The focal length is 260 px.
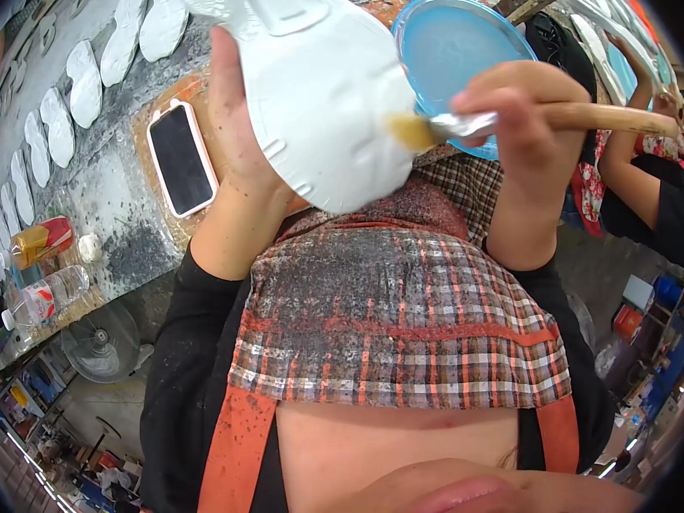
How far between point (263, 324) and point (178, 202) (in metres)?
0.24

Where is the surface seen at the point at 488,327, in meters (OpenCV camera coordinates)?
(0.104, 0.050, 0.160)

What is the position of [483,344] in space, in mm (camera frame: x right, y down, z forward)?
(98, 60, 153)

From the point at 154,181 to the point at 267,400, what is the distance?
1.127 ft

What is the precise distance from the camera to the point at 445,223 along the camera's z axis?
0.33 m

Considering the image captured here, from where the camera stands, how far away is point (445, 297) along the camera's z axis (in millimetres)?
186

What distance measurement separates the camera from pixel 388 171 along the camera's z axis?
166 mm

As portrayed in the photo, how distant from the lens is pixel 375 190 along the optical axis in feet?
0.58

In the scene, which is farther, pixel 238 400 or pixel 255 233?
pixel 255 233

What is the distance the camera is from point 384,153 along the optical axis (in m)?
0.16

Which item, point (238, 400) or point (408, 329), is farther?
point (408, 329)

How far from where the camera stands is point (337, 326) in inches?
6.55

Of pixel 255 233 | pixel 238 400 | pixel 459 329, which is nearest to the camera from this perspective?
pixel 238 400

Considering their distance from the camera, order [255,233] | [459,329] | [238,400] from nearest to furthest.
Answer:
[238,400], [459,329], [255,233]

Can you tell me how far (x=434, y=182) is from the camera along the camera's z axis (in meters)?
0.43

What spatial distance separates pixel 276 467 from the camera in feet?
0.39

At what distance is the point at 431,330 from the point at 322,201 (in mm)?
115

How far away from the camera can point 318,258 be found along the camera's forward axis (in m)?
0.21

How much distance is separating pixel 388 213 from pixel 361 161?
17.3 cm

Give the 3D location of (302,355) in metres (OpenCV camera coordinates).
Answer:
(-0.025, 0.063, 0.157)

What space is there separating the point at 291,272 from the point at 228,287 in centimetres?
8.9

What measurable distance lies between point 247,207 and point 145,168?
0.858 feet
